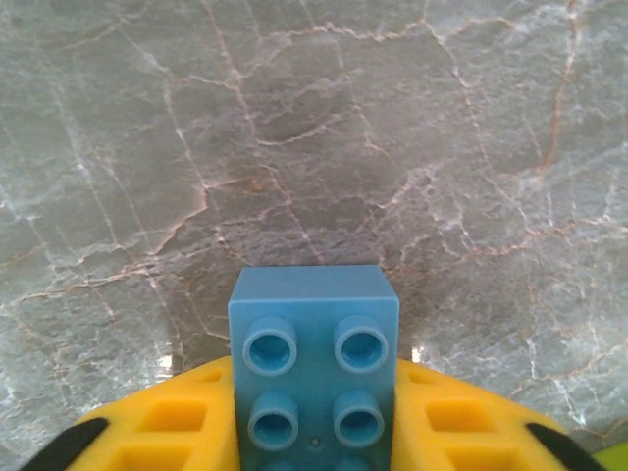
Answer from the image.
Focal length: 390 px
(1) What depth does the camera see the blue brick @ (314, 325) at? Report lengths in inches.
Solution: 2.8 inches, roughly.
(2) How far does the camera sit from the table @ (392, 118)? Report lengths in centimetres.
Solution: Close to 8.3 centimetres.
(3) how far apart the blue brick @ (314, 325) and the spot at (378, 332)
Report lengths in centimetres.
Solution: That's roughly 1.2 centimetres.
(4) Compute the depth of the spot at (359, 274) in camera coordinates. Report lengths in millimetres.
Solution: Close to 83 millimetres.
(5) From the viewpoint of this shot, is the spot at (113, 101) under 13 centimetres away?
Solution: yep
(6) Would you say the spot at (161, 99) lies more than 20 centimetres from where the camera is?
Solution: nope
